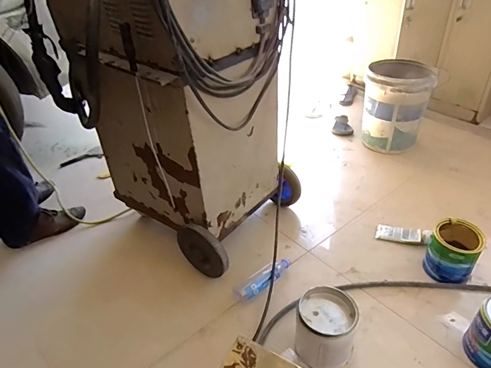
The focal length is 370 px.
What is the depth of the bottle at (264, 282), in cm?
116.4
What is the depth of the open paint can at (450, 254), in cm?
117.7
